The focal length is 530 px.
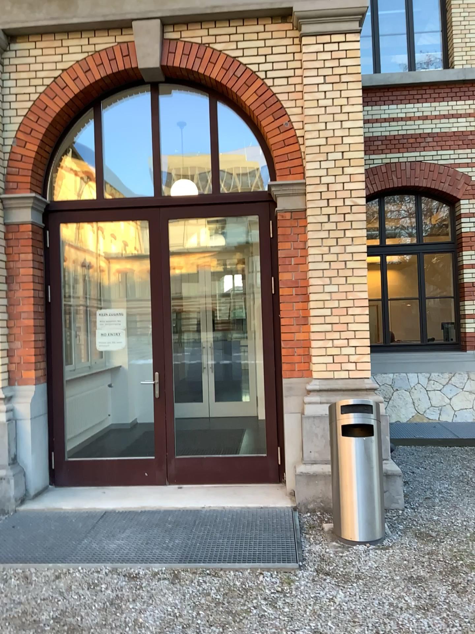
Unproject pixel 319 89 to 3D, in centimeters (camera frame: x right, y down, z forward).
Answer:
(74, -199, 475)

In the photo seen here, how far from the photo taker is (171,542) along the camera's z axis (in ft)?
12.6

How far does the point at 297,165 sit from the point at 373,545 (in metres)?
3.20

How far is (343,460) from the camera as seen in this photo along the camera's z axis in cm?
384

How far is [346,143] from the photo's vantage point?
4734 mm

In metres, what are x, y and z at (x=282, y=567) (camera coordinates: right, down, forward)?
(0.30, 1.68, 3.45)

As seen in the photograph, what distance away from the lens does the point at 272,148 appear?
16.3 ft

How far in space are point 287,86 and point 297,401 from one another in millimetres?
2886

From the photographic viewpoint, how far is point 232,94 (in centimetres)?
498

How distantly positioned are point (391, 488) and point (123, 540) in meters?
2.32

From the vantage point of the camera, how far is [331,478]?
4.52 m

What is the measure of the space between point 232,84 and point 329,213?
1529 millimetres

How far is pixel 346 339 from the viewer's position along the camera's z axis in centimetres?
469

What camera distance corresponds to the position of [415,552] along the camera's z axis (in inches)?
143

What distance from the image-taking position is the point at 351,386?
4.59 m

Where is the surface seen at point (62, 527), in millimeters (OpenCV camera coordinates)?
(-1364, 1697, 4125)

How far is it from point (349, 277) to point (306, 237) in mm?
516
